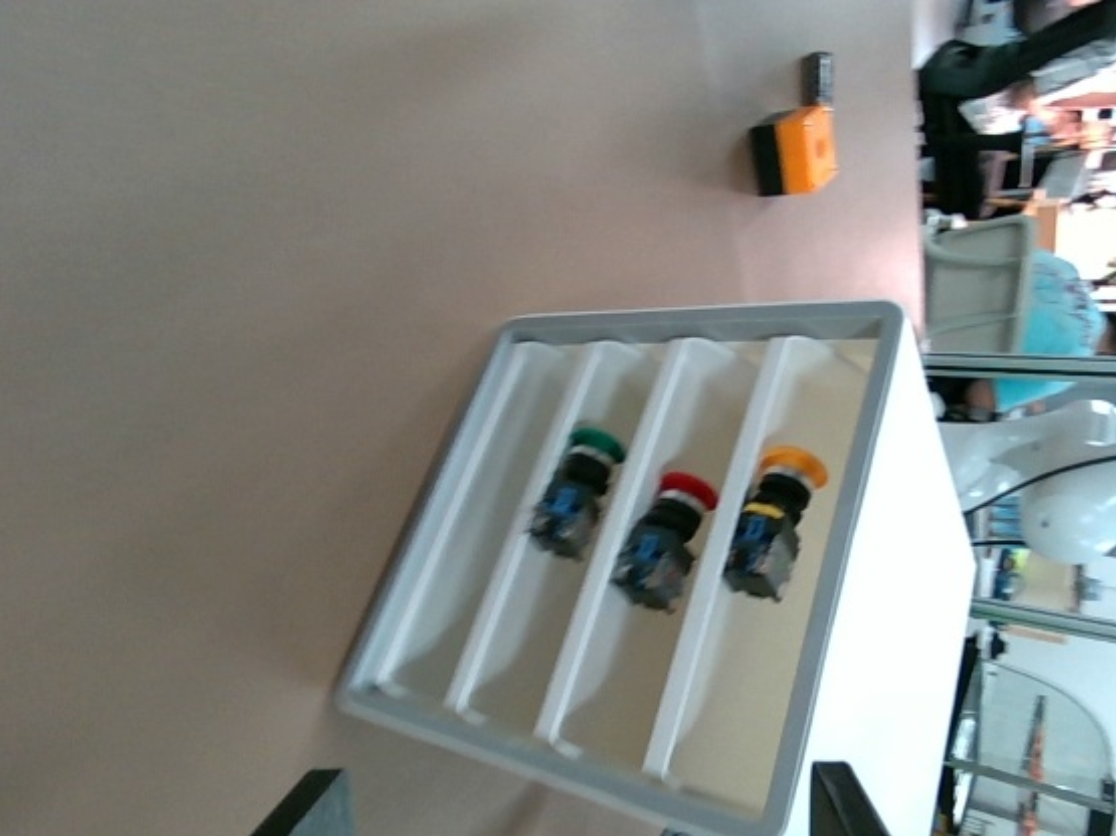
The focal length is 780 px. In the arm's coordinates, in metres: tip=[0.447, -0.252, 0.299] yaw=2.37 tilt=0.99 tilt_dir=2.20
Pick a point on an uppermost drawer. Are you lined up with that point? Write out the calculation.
Uppermost drawer: at (837, 603)
Spot straight below the gripper: (13, 557)
Offset right in the image: about 0.209 m
Offset up in the image: about -0.034 m
Image right, in the arm's axes = (cos(yaw), sin(yaw)) = (cos(2.37), sin(2.37)) = (-0.717, 0.697)
Image up, in the arm's axes = (-sin(yaw), cos(yaw)) = (-0.697, -0.717)
Move = offset right * image right + offset up * image up = 0.209 * (-0.717, 0.697) + (-0.034) * (-0.697, -0.717) = (-0.126, 0.170) m
Target = tip + move = (0.447, -0.252) + (-0.126, 0.170) = (0.321, -0.082) m
Length of the move = sqrt((-0.126)^2 + 0.170^2) = 0.212 m
Lined up (within 0.02 m)? 0.212 >= 0.02, so no
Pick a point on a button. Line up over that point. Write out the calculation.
Button: at (773, 513)
Spot straight below the gripper: (13, 557)
Offset right in the image: about 0.248 m
Offset up in the image: about -0.007 m (as if seen from straight overhead; perspective puts the point's pixel above the landing spot)
Image right, in the arm's axes = (cos(yaw), sin(yaw)) = (cos(2.37), sin(2.37)) = (-0.717, 0.697)
Image up, in the arm's axes = (-sin(yaw), cos(yaw)) = (-0.697, -0.717)
Move = offset right * image right + offset up * image up = 0.248 * (-0.717, 0.697) + (-0.007) * (-0.697, -0.717) = (-0.173, 0.178) m
Target = tip + move = (0.447, -0.252) + (-0.173, 0.178) = (0.274, -0.074) m
Length of the move = sqrt((-0.173)^2 + 0.178^2) = 0.248 m
Lined up already (within 0.02 m)? 0.248 >= 0.02, so no
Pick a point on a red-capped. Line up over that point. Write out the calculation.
Red-capped: at (666, 537)
Spot straight below the gripper: (13, 557)
Offset right in the image: about 0.245 m
Offset up in the image: about -0.028 m (as if seen from straight overhead; perspective puts the point's pixel above the landing spot)
Image right, in the arm's axes = (cos(yaw), sin(yaw)) = (cos(2.37), sin(2.37)) = (-0.717, 0.697)
Image up, in the arm's axes = (-sin(yaw), cos(yaw)) = (-0.697, -0.717)
Move = offset right * image right + offset up * image up = 0.245 * (-0.717, 0.697) + (-0.028) * (-0.697, -0.717) = (-0.156, 0.191) m
Target = tip + move = (0.447, -0.252) + (-0.156, 0.191) = (0.291, -0.061) m
Length of the move = sqrt((-0.156)^2 + 0.191^2) = 0.247 m
Lined up already (within 0.02 m)? 0.247 >= 0.02, so no
